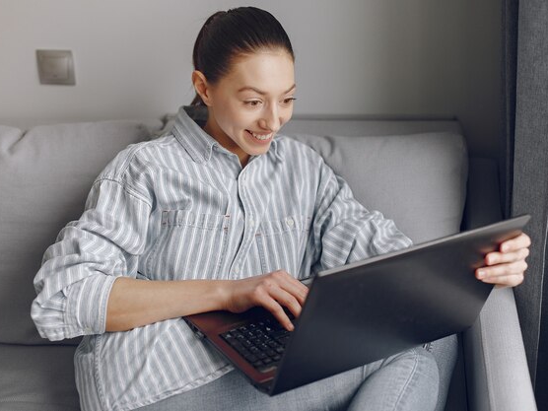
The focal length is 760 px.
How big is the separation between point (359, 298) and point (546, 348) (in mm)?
678

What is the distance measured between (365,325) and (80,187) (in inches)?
31.6

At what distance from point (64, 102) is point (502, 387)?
1310 mm

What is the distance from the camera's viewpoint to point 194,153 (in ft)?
4.65

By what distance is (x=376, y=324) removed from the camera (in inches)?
40.2

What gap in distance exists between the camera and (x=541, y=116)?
4.27ft

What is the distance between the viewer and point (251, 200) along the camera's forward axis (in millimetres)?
1432

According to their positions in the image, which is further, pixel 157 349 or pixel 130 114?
pixel 130 114

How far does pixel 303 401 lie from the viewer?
1190 millimetres

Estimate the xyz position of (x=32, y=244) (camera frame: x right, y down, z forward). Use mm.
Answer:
(-496, 81, 1560)

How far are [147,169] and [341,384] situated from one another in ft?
1.66

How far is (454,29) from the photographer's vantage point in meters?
1.73

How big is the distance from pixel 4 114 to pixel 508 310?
135 centimetres

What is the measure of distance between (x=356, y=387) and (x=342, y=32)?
0.89 m

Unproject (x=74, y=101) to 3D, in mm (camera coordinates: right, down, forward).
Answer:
(-507, -265, 1934)

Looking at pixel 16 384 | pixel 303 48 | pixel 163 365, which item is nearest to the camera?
pixel 163 365

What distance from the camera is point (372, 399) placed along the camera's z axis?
1.13 meters

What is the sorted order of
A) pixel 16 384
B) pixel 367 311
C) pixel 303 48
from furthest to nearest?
pixel 303 48, pixel 16 384, pixel 367 311

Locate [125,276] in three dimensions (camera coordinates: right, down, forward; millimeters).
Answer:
(-254, 121, 1301)

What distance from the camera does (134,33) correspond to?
1.85 meters

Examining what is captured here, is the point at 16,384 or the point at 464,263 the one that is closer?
the point at 464,263

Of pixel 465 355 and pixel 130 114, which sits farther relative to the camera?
pixel 130 114

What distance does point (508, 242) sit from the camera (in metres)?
1.10
